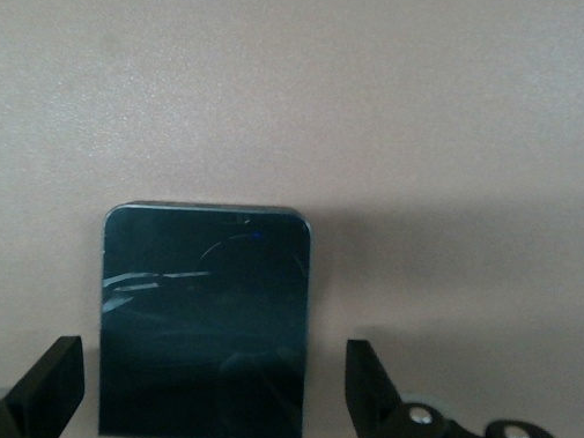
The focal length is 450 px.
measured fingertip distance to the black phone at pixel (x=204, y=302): 0.022 m.
